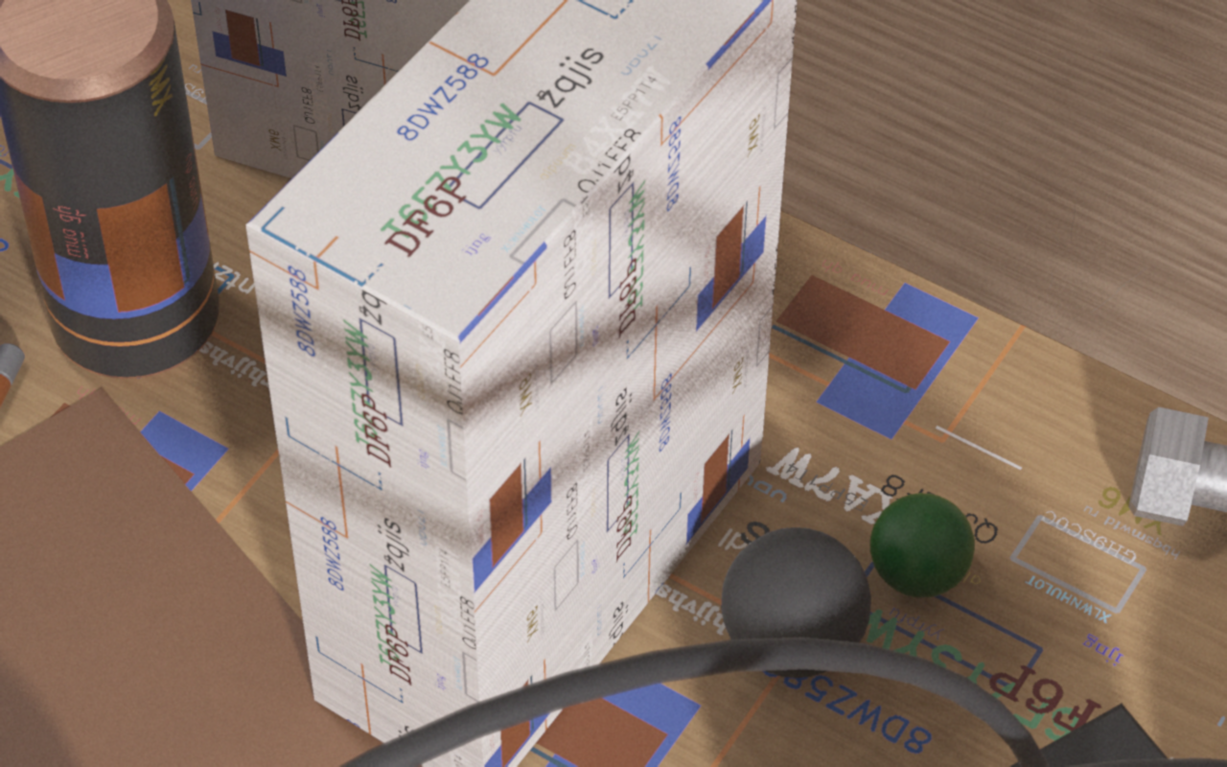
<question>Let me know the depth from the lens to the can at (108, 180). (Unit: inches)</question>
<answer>32.7 inches</answer>
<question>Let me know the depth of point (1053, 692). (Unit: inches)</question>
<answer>33.1 inches</answer>
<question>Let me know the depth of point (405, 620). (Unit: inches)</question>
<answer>30.1 inches</answer>
